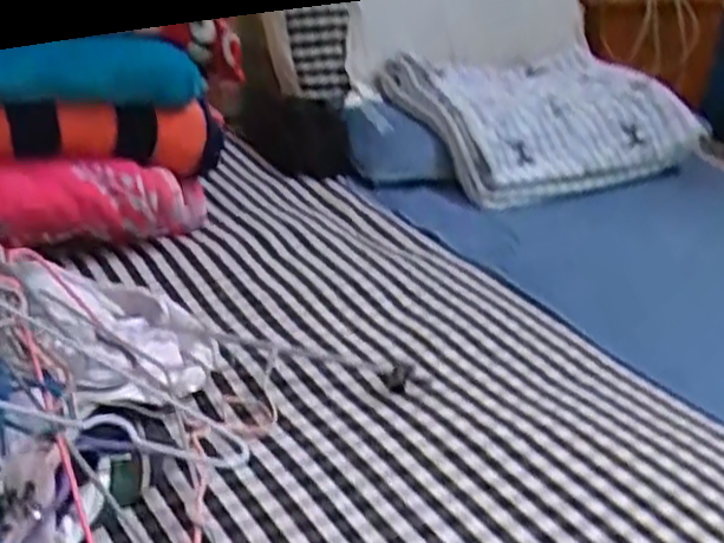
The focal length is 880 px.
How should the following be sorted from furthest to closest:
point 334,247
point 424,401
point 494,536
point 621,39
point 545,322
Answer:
point 621,39 → point 334,247 → point 545,322 → point 424,401 → point 494,536

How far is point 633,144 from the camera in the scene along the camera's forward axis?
1359 mm

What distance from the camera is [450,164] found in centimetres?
131.0

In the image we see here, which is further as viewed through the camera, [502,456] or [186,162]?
[186,162]

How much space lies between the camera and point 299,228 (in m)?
1.06

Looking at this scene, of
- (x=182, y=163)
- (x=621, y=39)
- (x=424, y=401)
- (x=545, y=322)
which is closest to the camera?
(x=424, y=401)

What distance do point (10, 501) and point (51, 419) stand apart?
0.255 ft

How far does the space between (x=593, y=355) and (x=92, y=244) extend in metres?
0.58

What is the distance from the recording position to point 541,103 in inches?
55.51

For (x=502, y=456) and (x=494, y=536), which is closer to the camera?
(x=494, y=536)

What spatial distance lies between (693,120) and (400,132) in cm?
51.2

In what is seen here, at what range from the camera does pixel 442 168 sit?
129.7 centimetres

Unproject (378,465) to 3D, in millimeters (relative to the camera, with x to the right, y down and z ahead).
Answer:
(14, 160, 729)

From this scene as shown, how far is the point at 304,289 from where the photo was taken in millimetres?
1014

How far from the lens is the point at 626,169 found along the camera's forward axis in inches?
52.58

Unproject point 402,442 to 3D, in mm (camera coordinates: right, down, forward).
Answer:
(34, 144, 749)

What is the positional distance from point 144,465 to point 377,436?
0.20 meters

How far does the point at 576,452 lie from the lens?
2.478 feet

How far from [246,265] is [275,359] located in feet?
0.69

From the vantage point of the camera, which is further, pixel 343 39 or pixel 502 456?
pixel 343 39

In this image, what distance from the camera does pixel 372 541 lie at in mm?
652

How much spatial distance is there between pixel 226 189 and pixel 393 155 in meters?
0.32

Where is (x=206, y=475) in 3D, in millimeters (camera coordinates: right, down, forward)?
(-126, 165, 711)
